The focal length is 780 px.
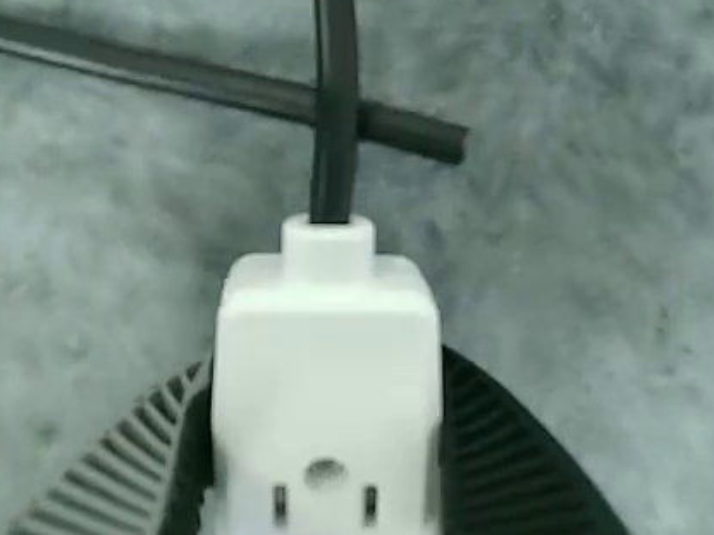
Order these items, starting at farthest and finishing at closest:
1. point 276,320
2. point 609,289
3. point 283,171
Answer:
1. point 609,289
2. point 283,171
3. point 276,320

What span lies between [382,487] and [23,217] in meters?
0.06

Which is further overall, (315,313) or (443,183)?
(443,183)

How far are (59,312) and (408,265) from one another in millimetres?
54

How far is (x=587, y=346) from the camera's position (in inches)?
5.69

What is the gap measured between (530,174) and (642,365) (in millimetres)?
44

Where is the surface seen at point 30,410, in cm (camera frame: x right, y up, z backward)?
(-5.1, -2.2, -12.1)

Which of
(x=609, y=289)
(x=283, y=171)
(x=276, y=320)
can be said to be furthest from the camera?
(x=609, y=289)

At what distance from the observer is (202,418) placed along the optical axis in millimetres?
106

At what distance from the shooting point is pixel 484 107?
5.01 inches

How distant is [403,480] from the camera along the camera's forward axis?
103 mm

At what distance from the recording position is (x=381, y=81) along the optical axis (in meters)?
0.12

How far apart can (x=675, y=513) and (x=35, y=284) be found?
0.421ft

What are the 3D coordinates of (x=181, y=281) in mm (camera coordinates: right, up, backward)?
(-28, -2, -121)

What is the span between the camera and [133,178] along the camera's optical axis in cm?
11.5

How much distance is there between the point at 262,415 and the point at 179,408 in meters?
0.01

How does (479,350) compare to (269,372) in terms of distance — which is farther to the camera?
(479,350)

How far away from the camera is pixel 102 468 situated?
92 mm

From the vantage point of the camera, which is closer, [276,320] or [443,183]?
[276,320]

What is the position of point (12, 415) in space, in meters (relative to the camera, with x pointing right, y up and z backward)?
(-0.054, -0.023, -0.120)

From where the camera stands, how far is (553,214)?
136 millimetres

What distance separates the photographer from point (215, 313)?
124 mm

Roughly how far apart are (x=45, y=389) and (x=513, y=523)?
0.07 m
